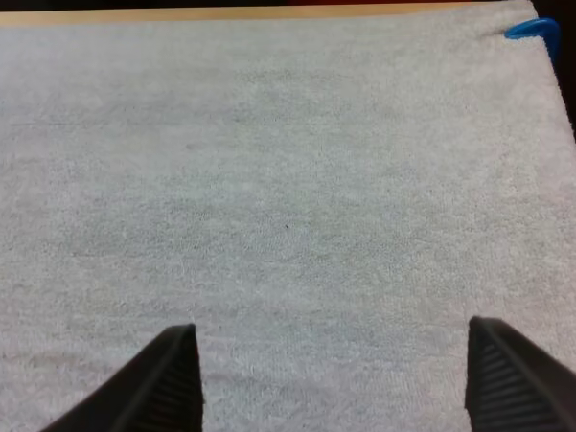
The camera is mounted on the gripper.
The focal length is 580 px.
Input: closer to camera: the white mat located at (294, 163) or point (87, 383)? Answer "N/A" if you can't see it.
Output: point (87, 383)
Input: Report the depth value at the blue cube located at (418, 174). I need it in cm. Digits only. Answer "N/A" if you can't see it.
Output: N/A
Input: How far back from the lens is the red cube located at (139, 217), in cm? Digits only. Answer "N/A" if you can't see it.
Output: N/A
Input: Estimate depth: point (288, 389). I need it in cm. Digits only.
Output: 34.6
